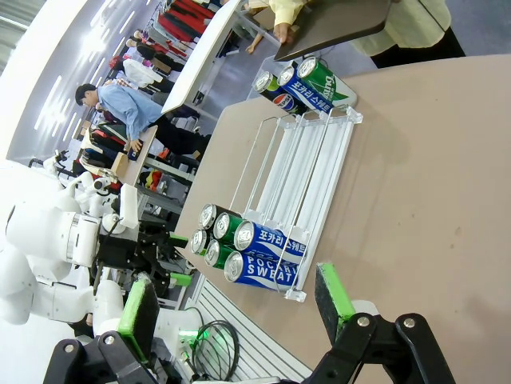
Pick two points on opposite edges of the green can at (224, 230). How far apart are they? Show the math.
Real span ≈ 5.3 cm
Edges: (220, 241), (231, 215)
Span in pixels = √((231 - 220)² + (241 - 215)²) = 28 px
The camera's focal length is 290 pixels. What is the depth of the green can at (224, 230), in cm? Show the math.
Depth = focal length × real span / span in pixels = 290 × 5.3 / 28 = 54.9 cm
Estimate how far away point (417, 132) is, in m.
0.428
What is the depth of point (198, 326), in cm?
98.0
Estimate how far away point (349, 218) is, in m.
0.492
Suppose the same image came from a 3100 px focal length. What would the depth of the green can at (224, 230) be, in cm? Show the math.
Depth = focal length × real span / span in pixels = 3100 × 5.3 / 28 = 586.8 cm
